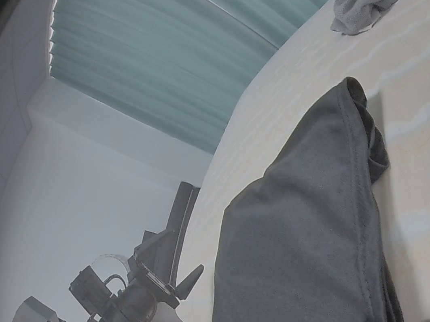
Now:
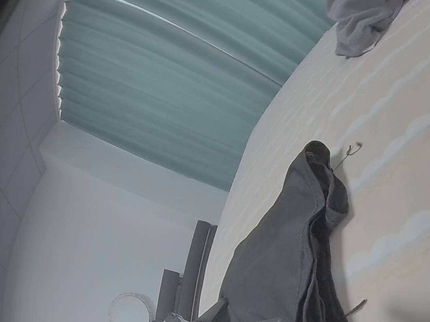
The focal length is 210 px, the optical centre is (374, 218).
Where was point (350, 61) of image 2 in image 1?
[345, 39]
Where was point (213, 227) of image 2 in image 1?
[195, 189]
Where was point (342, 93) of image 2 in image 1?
[330, 74]
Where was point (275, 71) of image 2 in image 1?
[273, 33]
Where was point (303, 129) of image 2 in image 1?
[289, 105]
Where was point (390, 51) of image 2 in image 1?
[385, 37]
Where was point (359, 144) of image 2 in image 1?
hidden
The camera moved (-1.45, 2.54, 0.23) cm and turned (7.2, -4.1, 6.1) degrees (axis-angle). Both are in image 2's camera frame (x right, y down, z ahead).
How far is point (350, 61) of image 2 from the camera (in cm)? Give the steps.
Same point in image 1: (345, 39)
Lens distortion: too large to triangulate
Estimated depth ≈ 33.5 cm
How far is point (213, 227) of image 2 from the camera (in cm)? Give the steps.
Same point in image 1: (195, 189)
Lens distortion: too large to triangulate
Estimated depth ≈ 206.8 cm
